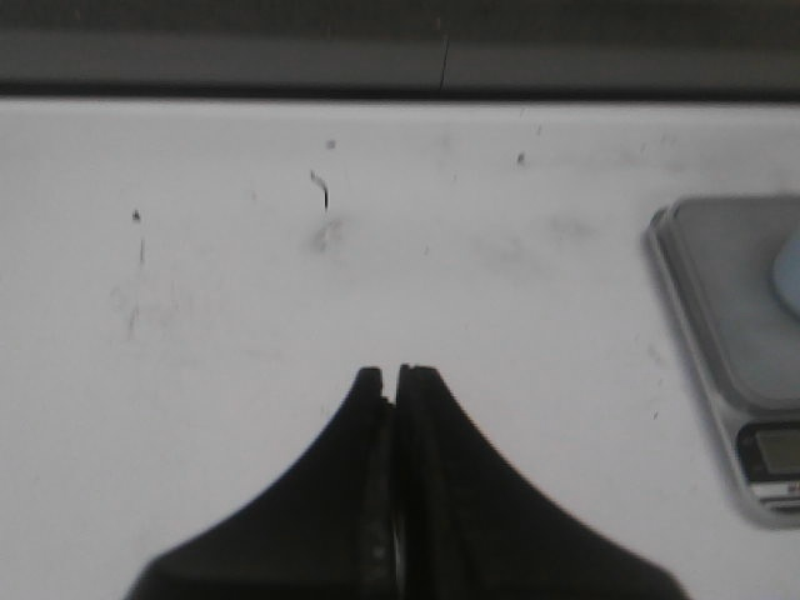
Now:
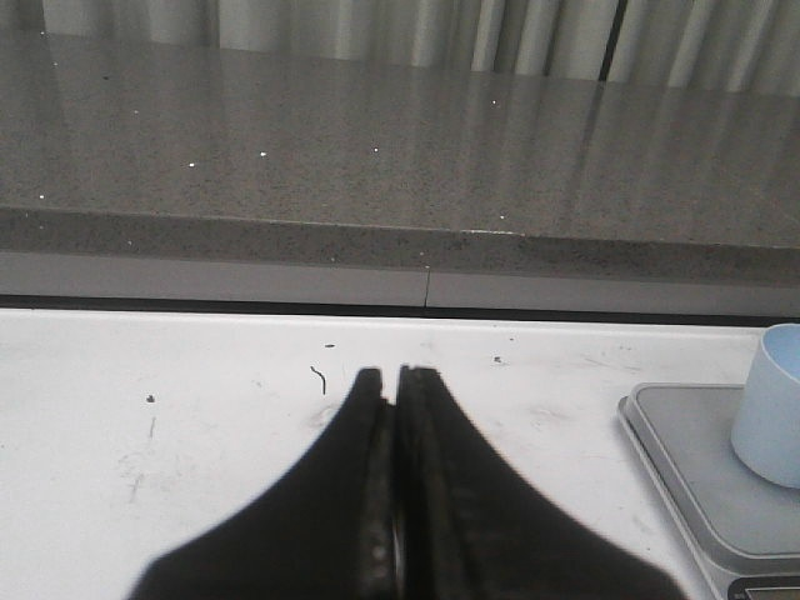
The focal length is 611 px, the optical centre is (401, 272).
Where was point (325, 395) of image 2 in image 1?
[327, 209]
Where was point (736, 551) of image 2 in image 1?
[752, 399]
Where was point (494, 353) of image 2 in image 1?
[518, 150]
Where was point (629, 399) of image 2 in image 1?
[666, 216]
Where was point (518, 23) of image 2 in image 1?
out of view
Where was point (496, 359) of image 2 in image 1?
[520, 158]
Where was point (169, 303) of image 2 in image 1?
[141, 91]
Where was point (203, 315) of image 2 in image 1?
[182, 106]
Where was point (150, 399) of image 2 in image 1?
[136, 215]
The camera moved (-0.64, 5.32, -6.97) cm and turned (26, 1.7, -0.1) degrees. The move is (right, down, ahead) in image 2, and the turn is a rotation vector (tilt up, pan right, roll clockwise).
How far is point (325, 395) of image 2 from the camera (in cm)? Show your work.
Match in image 1: (327, 209)
Lens distortion: small
Corrected for the turn = (327, 209) rotated by (-26, -1.7, 0.1) degrees = (303, 496)
Disparity in y = 496 − 395 = 101 px
Pixels from centre = 496 − 272 = 224 px
Depth = (focal length × move down − pixels from centre × move ahead) ÷ disparity = (611 × 5.32 − 224 × (-6.97)) ÷ 101 = (3250.52 − (-1561.28)) ÷ 101 = 4811.8 ÷ 101 = 47.6 cm
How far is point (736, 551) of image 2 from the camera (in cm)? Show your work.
Match in image 1: (752, 399)
Lens distortion: small
Corrected for the turn = (752, 399) rotated by (-26, -1.7, 0.1) degrees = (806, 739)
Disparity in y = 739 − 551 = 188 px
Pixels from centre = 739 − 272 = 467 px
Depth = (focal length × move down − pixels from centre × move ahead) ÷ disparity = (611 × 5.32 − 467 × (-6.97)) ÷ 188 = (3250.52 − (-3254.99)) ÷ 188 = 6505.51 ÷ 188 = 34.6 cm
